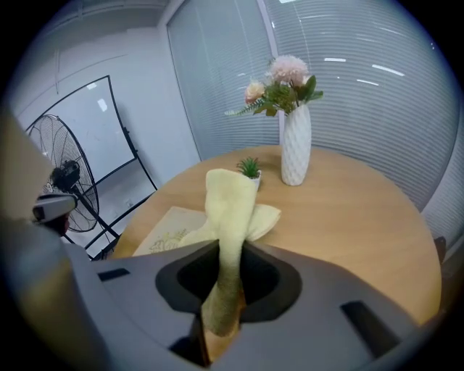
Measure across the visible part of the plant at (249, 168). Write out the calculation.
Actual size ≈ 5.2 cm
Opposite edges: (238, 168), (258, 168)
Size in the image = 258 − 238 = 20 px
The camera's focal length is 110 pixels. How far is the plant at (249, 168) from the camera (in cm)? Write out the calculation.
Depth = focal length × actual size / size in the image = 110 × 5.2 / 20 = 28.6 cm
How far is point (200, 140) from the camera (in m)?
1.222
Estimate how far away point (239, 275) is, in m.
0.092
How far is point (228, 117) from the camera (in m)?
0.799
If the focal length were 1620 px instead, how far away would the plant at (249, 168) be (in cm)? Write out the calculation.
Depth = focal length × actual size / size in the image = 1620 × 5.2 / 20 = 421.2 cm
